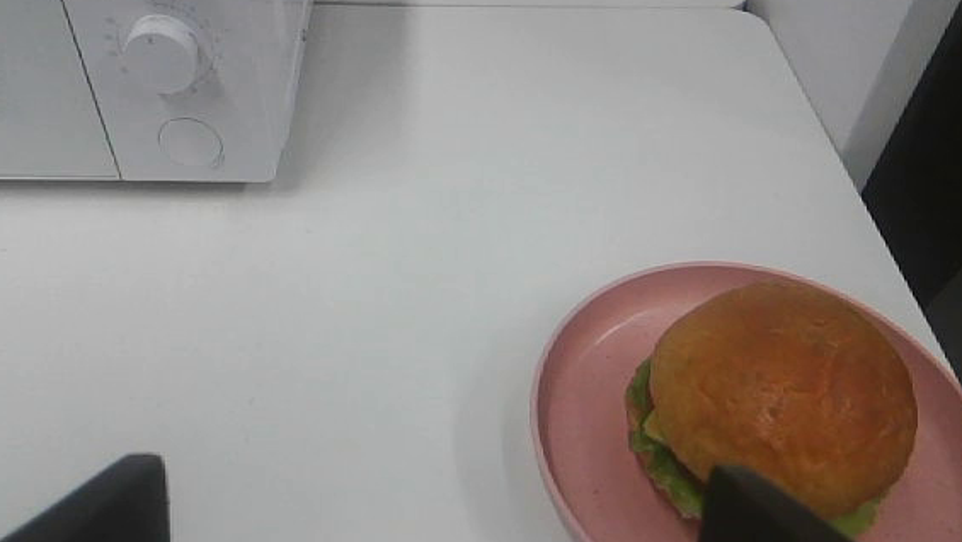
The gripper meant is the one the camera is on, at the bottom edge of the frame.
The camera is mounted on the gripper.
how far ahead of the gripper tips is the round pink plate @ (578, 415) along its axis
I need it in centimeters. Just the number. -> 26.4
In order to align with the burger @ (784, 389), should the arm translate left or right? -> right
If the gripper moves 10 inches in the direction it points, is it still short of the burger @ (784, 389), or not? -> No.
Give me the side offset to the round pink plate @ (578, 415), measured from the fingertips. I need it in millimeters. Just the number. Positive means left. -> -71
